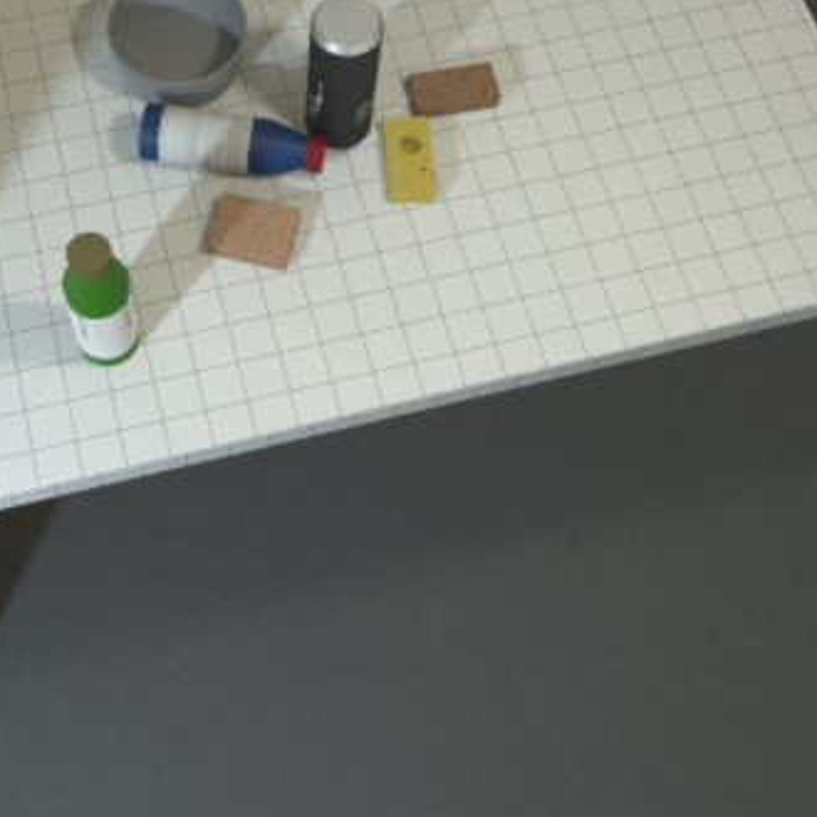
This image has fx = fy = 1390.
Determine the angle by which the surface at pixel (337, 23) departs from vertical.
About 90 deg.
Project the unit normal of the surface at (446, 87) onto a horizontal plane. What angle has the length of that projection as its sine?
About 0 deg.
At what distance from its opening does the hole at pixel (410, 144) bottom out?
About 1.2 cm.
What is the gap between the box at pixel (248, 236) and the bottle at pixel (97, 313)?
About 7.7 cm.
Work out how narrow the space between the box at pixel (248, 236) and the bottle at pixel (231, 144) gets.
About 1.8 cm.
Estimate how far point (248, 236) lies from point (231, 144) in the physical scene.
About 7.1 cm.
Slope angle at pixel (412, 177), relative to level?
About 1 deg.
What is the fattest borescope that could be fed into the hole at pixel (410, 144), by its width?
About 1.8 cm.
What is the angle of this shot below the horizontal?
About 68 deg.
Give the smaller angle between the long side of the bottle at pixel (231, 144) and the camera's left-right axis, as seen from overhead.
About 6 deg.
